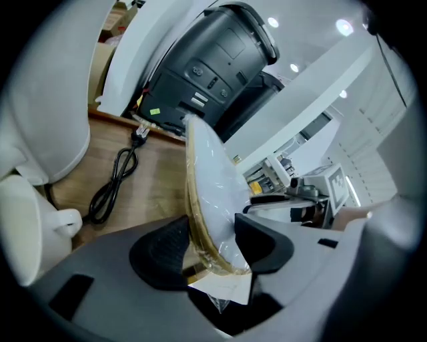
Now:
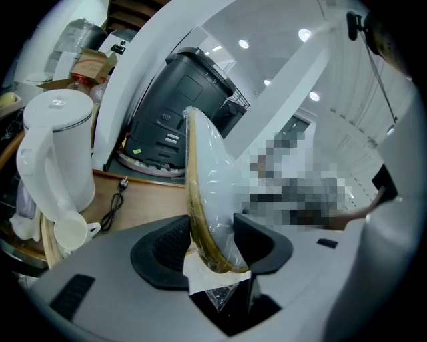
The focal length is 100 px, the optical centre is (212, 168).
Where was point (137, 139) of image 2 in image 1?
[156, 96]
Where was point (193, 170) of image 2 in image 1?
moved
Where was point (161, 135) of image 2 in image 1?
[187, 93]
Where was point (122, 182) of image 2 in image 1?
[138, 132]
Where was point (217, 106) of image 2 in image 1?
[255, 71]
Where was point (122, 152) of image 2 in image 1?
[136, 113]
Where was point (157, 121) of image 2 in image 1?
[185, 74]
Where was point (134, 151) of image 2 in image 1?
[151, 112]
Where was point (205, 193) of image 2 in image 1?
moved
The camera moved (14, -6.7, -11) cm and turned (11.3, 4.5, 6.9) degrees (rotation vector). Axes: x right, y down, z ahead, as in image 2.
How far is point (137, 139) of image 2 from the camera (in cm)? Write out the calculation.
Same point in image 1: (156, 96)
Lens distortion: too large to triangulate
Estimated depth ≈ 61.2 cm
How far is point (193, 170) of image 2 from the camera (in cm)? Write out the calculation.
Same point in image 1: it moved, so can't triangulate
Estimated depth ≈ 10.3 cm
